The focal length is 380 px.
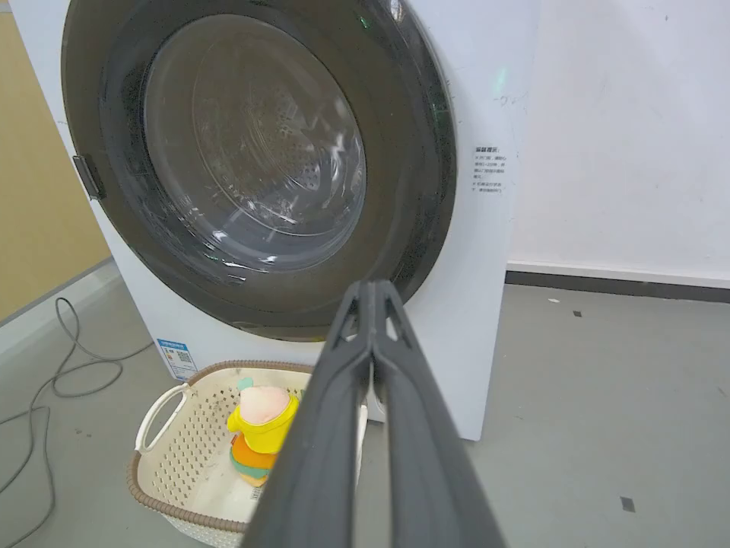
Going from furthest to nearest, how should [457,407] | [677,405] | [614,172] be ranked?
[614,172], [677,405], [457,407]

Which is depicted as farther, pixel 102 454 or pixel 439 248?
pixel 102 454

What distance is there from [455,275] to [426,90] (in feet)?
0.712

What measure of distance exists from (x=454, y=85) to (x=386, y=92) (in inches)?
2.58

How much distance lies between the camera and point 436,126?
328mm

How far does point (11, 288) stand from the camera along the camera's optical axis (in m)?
0.941

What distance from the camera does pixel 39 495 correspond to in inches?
24.07

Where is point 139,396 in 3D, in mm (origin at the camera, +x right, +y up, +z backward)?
(-481, -262, -787)

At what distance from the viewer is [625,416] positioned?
2.141 feet

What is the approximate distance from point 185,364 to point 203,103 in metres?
0.496

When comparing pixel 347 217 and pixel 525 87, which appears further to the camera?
pixel 347 217

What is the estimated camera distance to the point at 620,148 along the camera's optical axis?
0.769 meters

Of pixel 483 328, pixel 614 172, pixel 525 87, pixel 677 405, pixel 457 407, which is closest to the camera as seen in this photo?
pixel 525 87

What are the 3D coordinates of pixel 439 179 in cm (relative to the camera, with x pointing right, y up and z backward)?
(7.1, 9.0, -35.2)

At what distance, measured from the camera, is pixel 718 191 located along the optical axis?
0.759 meters

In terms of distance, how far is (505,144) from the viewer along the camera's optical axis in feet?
1.179

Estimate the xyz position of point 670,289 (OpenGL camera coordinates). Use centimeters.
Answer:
(73.9, -3.8, -88.2)

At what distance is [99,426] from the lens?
0.728 m

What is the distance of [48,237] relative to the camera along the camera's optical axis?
1.007 metres

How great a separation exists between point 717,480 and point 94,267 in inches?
61.08

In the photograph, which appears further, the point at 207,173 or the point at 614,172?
the point at 614,172

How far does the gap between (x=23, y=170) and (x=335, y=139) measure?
0.979 metres

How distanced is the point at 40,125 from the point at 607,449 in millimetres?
1466
